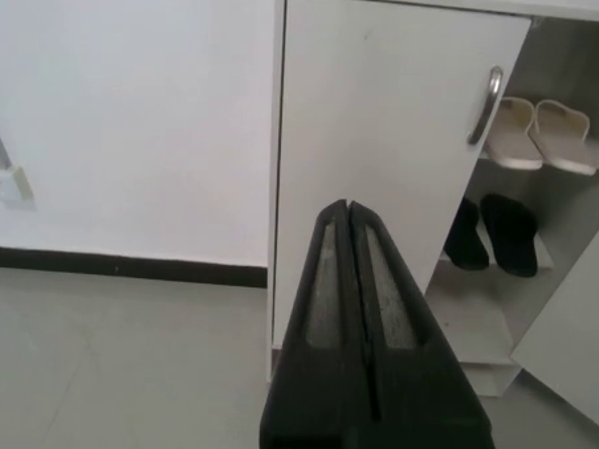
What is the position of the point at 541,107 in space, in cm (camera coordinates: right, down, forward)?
(35.4, -17.1, 62.9)

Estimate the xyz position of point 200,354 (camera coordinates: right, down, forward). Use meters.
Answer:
(-0.211, 0.277, 0.926)

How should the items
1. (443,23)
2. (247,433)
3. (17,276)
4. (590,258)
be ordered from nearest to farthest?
(443,23) → (590,258) → (247,433) → (17,276)

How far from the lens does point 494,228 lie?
78.5 centimetres

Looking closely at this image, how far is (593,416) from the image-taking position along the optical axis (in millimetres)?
731

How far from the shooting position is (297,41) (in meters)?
0.425

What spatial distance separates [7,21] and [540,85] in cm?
87.9

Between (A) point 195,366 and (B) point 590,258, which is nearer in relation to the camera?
(B) point 590,258

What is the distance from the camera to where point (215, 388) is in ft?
2.864

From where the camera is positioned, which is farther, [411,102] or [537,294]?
[537,294]

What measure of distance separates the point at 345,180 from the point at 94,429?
2.197 ft

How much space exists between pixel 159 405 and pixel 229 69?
0.639 metres

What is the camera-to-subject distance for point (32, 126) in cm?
81.9

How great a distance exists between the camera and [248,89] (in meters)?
0.753

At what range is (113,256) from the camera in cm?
101.6

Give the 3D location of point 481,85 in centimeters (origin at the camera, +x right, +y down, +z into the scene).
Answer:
(19.0, -14.6, 45.3)

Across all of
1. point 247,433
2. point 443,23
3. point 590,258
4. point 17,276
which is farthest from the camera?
point 17,276

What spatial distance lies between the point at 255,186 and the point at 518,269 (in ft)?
1.661

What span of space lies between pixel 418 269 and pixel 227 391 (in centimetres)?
48.0

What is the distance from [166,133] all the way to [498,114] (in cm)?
56.8

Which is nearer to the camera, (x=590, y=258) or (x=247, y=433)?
(x=590, y=258)

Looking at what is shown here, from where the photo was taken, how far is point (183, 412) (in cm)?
83.3

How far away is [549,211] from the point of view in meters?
0.759
